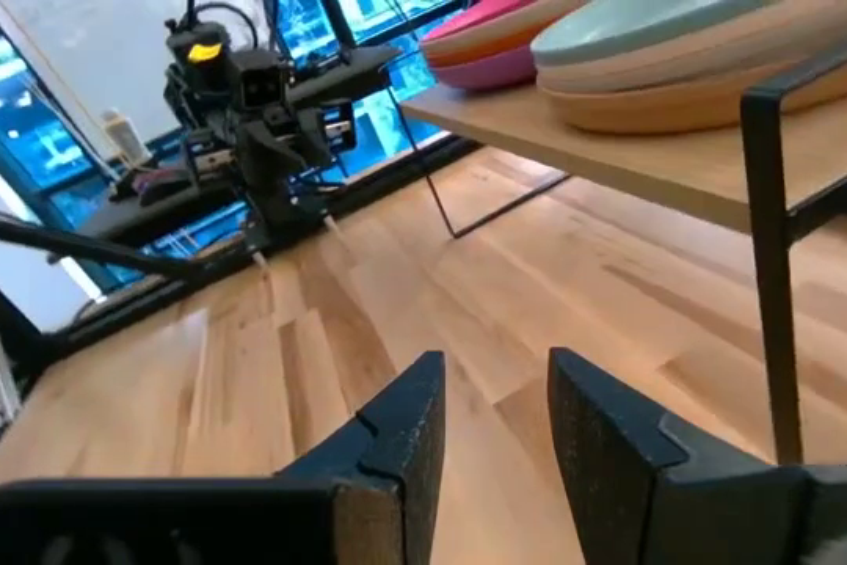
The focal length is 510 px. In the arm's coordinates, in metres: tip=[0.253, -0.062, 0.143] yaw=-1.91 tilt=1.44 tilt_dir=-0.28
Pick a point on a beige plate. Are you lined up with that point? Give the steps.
Beige plate: pixel (675, 104)
Spot straight below the gripper: below the image
Offset right in the image: about 0.079 m
Offset up in the image: about 0.107 m
Image right, in the arm's axes = (cos(yaw), sin(yaw)) = (cos(-1.91), sin(-1.91)) = (-0.333, -0.943)
Image up, in the arm's axes = (-sin(yaw), cos(yaw)) = (0.943, -0.333)
Move = offset right * image right + offset up * image up = 0.079 * (-0.333, -0.943) + 0.107 * (0.943, -0.333) = (0.075, -0.110) m
Goal = tip + move = (0.253, -0.062) + (0.075, -0.110) = (0.328, -0.172) m
Distance to move = sqrt(0.075^2 + (-0.110)^2) = 0.133 m
Lined up (within 0.02 m)? 0.133 >= 0.02, so no
